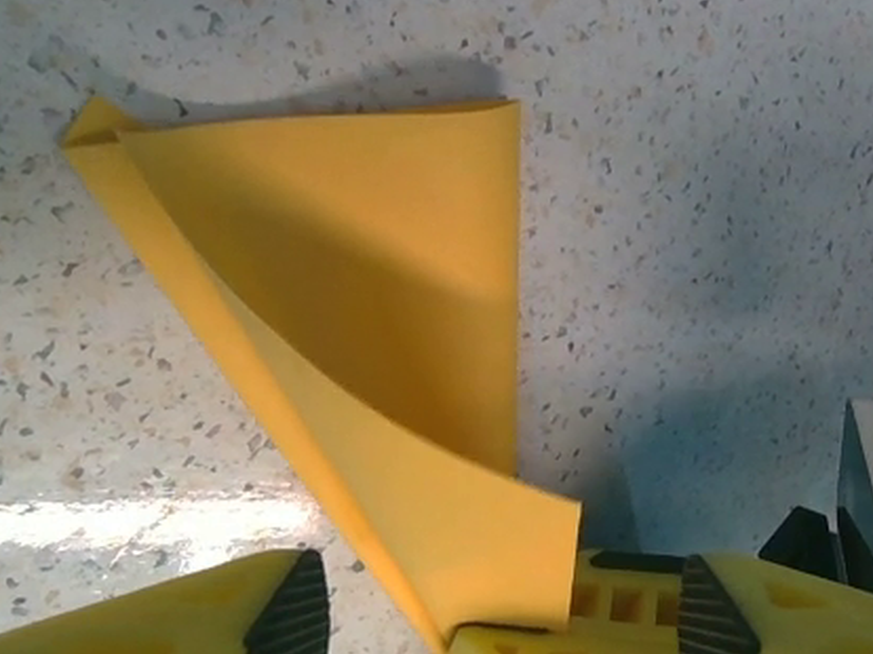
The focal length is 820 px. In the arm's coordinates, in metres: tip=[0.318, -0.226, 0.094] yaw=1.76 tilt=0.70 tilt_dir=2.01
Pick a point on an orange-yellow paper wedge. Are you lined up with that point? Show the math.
Orange-yellow paper wedge: at (334, 254)
Going straight down, the gripper lands at: (237, 372)
Gap right in the picture: about 0.022 m
Gap up in the picture: about 0.018 m
Picture right, in the arm's axes = (cos(yaw), sin(yaw)) = (cos(1.76), sin(1.76)) = (-0.188, 0.982)
Picture up, in the arm's axes = (-sin(yaw), cos(yaw)) = (-0.982, -0.188)
Move = gap right * picture right + gap up * picture up = 0.022 * (-0.188, 0.982) + 0.018 * (-0.982, -0.188) = (-0.022, 0.018) m
New position = tip + move = (0.318, -0.226) + (-0.022, 0.018) = (0.296, -0.208) m
Length of the move = sqrt((-0.022)^2 + 0.018^2) = 0.028 m
Lined up (within 0.02 m)? 0.028 >= 0.02, so no
